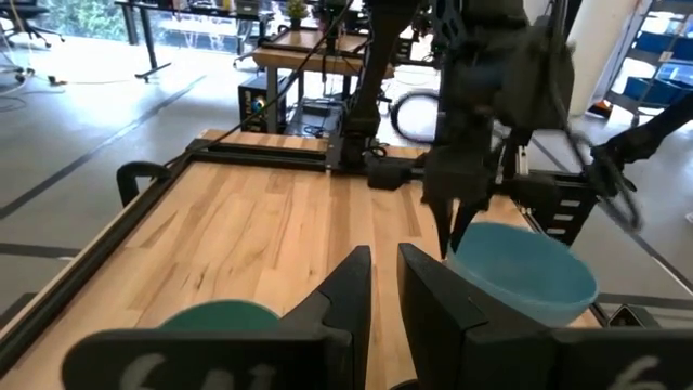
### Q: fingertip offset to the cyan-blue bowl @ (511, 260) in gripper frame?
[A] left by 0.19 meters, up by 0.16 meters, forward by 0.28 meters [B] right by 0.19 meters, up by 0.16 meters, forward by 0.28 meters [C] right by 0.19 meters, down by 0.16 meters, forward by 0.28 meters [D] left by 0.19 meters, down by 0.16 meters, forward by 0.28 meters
[C] right by 0.19 meters, down by 0.16 meters, forward by 0.28 meters

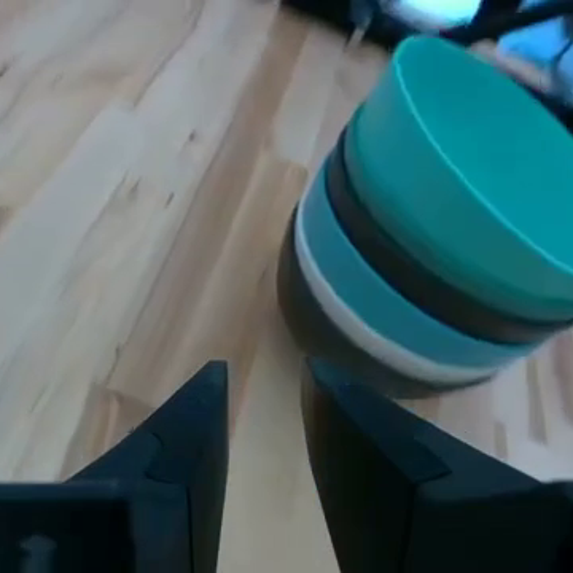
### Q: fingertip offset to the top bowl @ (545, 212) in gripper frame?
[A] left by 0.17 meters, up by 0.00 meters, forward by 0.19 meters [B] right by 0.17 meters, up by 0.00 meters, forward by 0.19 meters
[B] right by 0.17 meters, up by 0.00 meters, forward by 0.19 meters

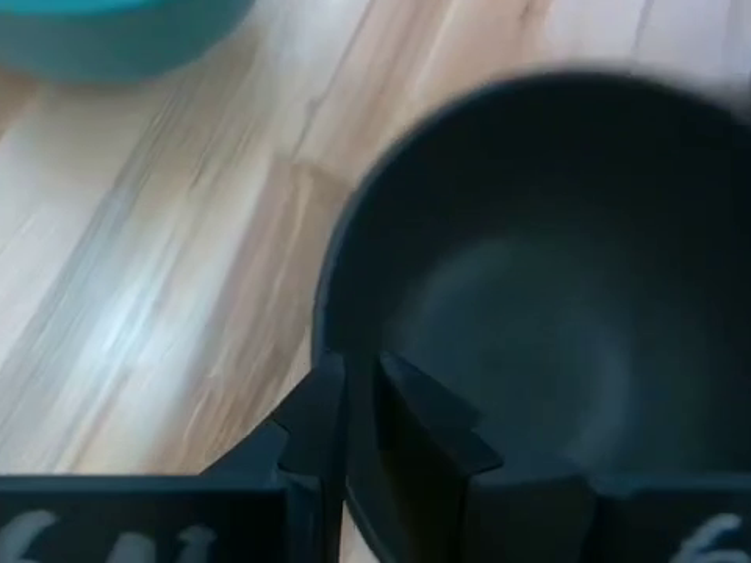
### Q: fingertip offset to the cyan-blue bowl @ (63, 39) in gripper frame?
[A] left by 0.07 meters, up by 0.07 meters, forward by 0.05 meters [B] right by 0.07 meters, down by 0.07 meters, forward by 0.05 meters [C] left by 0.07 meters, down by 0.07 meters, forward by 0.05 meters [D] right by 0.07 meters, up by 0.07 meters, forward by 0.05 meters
[A] left by 0.07 meters, up by 0.07 meters, forward by 0.05 meters

